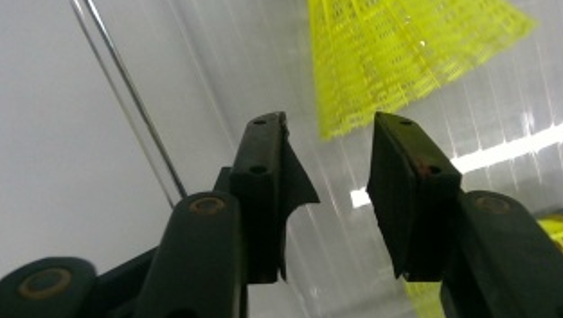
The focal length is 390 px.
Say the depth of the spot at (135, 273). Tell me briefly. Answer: Estimated at 71 mm.
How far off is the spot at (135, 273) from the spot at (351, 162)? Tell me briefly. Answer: Around 98 mm.
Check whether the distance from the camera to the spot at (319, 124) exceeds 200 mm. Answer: No.
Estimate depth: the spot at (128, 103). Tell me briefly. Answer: Estimated at 146 mm.
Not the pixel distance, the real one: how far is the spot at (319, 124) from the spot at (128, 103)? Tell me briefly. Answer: It's about 70 mm.
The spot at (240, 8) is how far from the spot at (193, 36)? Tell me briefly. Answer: Around 19 mm.
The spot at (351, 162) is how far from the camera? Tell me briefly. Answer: Depth: 151 mm.
